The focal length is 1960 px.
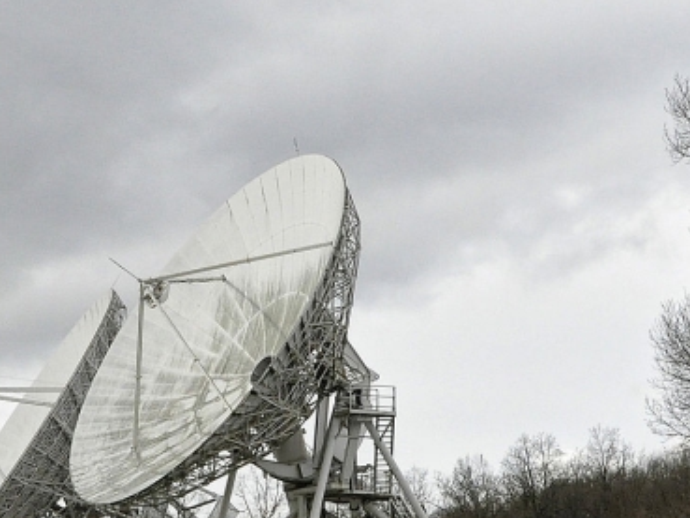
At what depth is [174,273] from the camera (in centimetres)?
5228

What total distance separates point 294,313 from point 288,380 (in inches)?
109

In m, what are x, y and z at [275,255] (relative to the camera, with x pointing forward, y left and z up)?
(48.95, 1.69, 0.09)

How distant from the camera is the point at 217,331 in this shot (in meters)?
51.0

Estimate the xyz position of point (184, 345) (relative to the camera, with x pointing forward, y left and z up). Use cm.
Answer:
(5060, 407, -220)

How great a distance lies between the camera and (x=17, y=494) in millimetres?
59728

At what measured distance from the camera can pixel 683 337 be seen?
38500mm

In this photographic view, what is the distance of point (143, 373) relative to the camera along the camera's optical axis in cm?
5304

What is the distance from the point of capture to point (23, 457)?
193 ft

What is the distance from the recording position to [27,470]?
59.3 metres

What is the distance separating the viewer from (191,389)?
50.9 m

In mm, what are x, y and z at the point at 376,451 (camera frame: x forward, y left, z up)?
(58796, -946, -5769)

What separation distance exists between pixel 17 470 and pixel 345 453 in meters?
9.74

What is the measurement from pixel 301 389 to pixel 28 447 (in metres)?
11.6

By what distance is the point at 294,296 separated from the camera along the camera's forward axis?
48.6m
